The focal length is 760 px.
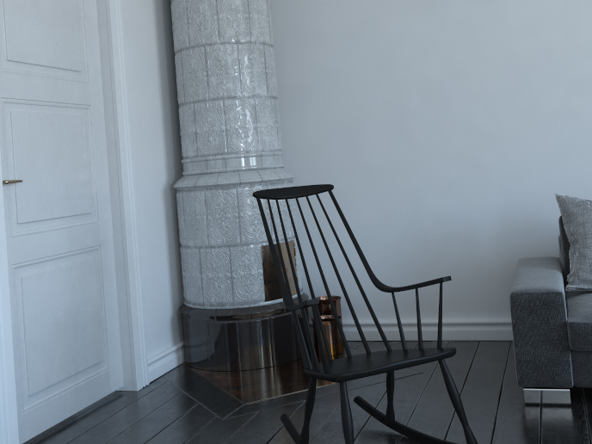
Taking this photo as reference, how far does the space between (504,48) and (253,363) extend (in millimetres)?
2279

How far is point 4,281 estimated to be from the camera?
10.1 feet

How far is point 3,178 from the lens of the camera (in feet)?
10.5

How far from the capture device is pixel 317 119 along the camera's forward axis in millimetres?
4704

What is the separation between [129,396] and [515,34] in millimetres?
2890

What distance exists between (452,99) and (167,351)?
86.2 inches

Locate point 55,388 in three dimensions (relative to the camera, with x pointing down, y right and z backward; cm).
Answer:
(75, -109, -353)

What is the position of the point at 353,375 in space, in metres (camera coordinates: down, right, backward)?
(0.50, 0.19, -2.60)

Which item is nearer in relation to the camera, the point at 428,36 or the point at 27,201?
the point at 27,201

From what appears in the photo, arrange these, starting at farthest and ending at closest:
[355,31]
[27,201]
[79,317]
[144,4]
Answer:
[355,31]
[144,4]
[79,317]
[27,201]

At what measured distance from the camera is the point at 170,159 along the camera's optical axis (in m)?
4.54

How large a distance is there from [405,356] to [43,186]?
180cm

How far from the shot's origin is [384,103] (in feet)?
15.0

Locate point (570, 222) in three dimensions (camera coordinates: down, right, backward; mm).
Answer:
(-2, 1349, -3787)

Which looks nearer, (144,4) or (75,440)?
(75,440)

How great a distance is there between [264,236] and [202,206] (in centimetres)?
38

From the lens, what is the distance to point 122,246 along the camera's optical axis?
3.99 m

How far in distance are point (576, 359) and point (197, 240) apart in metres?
2.07

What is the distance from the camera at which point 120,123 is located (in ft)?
13.0

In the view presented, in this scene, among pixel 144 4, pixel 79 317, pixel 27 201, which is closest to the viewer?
pixel 27 201

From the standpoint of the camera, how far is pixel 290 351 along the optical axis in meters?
4.36

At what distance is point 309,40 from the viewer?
4672mm

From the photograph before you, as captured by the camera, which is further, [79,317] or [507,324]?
[507,324]
